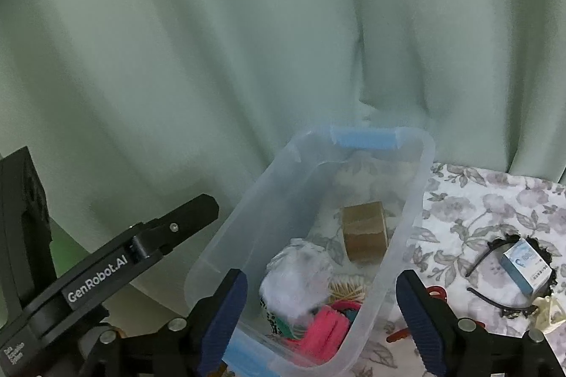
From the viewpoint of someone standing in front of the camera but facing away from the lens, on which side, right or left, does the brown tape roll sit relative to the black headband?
left
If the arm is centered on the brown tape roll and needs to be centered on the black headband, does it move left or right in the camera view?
right
